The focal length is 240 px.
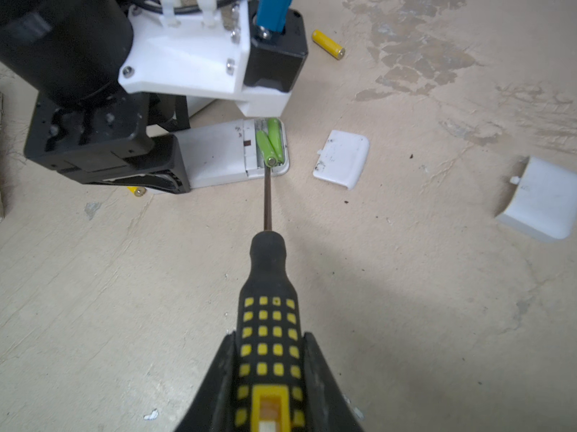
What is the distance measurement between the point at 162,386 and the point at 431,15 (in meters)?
0.404

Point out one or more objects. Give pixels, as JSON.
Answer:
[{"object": "black-and-yellow screwdriver", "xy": [268, 284]}]

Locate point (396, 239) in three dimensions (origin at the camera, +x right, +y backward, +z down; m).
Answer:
(0.077, -0.186, 0.016)

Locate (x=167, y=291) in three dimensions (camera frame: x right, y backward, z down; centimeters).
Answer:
(-9.4, -18.0, 5.4)

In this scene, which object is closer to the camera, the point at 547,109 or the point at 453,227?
the point at 453,227

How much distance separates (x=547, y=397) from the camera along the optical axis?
15.0 centimetres

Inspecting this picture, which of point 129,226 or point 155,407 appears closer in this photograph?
point 155,407

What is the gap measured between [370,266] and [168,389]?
158 millimetres

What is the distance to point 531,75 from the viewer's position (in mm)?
234

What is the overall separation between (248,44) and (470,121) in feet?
0.666

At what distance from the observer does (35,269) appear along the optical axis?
0.192m

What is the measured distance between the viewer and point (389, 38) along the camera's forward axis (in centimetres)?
26.4

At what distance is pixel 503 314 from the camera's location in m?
0.166

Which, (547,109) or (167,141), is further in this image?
(547,109)

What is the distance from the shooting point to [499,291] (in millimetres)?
171

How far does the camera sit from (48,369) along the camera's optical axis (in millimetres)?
164

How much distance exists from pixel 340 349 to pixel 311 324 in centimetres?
2.2

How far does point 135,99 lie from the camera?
114mm
